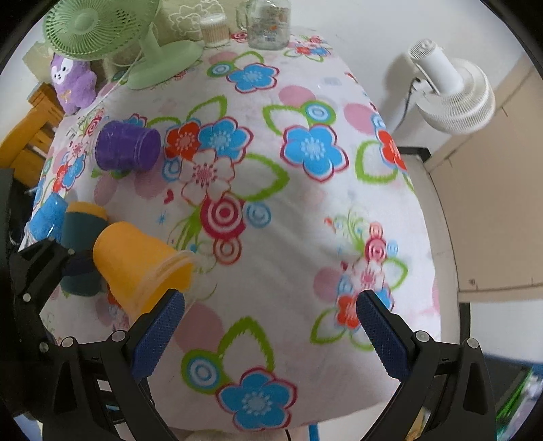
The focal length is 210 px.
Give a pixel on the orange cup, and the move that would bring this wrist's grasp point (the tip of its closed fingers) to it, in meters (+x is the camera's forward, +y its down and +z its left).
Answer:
(139,267), offset (-0.012, -0.013, 0.087)

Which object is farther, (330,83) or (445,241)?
(445,241)

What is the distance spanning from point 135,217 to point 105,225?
1.77 inches

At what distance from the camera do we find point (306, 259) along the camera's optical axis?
0.205 meters

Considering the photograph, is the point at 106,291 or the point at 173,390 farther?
the point at 106,291

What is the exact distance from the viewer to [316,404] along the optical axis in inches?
6.58

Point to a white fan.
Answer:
[447, 91]

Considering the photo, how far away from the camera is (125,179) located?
0.760 feet

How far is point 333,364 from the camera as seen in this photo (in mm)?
179

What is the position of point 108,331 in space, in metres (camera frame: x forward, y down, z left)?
(0.186, 0.129, 0.209)

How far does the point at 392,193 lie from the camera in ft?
0.722

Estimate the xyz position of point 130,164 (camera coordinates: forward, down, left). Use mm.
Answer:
(202, -82, 168)

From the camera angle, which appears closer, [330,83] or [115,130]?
[115,130]

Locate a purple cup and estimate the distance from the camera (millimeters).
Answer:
[127,145], 185 millimeters

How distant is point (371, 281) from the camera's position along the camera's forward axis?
19.8 centimetres

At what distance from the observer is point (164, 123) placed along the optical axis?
0.252 meters

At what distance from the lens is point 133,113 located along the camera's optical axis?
26.4 centimetres

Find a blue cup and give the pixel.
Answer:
(47, 217)

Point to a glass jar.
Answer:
[267,22]

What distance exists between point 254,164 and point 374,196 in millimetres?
144

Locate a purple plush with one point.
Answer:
[73,81]

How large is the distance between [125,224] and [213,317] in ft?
0.404

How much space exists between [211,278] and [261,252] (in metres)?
0.057
